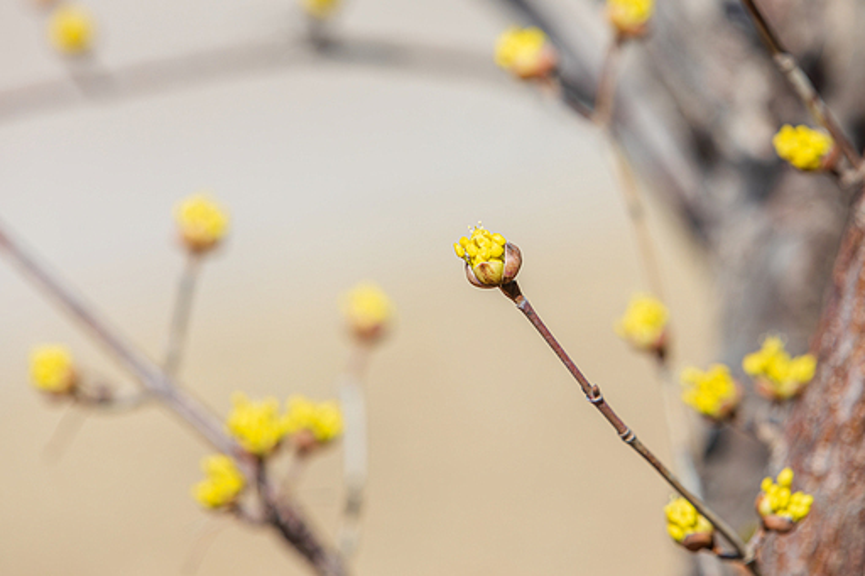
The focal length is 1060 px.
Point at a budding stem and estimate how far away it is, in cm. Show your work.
Pixel: (625, 428)
Endpoints: (504, 286), (757, 573)
Size in pixels = √((757 - 504)² + (573 - 286)²) = 383 px
True size ≈ 4.4 cm
Distance = focal length × true size / size in pixels = 1060 × 4.4 / 383 = 12.2 cm
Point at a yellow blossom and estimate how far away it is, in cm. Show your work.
Pixel: (779, 370)
Endpoints: (745, 358), (810, 380)
Size in pixels = √((810 - 745)² + (380 - 358)²) = 69 px
True size ≈ 1.0 cm
Distance = focal length × true size / size in pixels = 1060 × 1.0 / 69 = 15.4 cm
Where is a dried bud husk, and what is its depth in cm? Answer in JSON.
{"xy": [495, 269], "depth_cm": 11.8}
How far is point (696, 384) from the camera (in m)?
0.171
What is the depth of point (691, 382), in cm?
17.2
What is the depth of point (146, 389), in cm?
18.8
